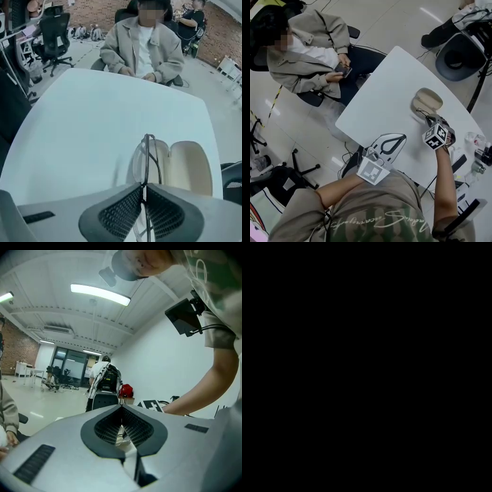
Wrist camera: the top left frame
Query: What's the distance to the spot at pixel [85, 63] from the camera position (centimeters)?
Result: 189.2 centimeters
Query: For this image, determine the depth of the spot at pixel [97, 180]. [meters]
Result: 0.178 meters
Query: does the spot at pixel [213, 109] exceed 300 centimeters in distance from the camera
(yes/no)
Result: No
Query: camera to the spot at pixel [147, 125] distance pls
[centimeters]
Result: 25.4 centimeters
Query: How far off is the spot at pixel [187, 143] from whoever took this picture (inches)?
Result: 7.1 inches
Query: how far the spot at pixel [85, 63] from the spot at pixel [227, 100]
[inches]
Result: 137.9 inches
